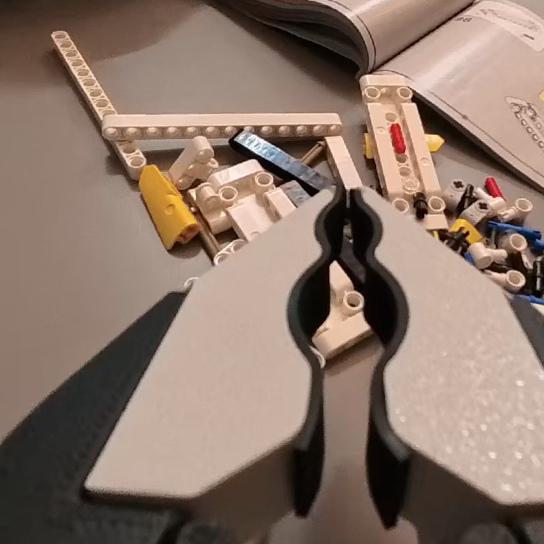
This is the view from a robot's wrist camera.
Give me the range from the camera to pixel (313, 83). Round it. roughly 28 centimeters
Okay, pixel (276, 78) versus pixel (88, 320): which one's closer to the camera? pixel (88, 320)
Please compute the straight-line distance between pixel (234, 91) and pixel (183, 423). Round it. roughly 23 centimeters
What's the z-distance of pixel (234, 91) from the camera? Round it. roughly 28 centimeters
From where this photo was taken, how far away is pixel (15, 305)? Round it. roughly 20 centimeters
How far is pixel (481, 150) from me, looking through this camera? Round it. roughly 26 centimeters
Find the depth of pixel (183, 423). Round it. roughly 8 centimeters
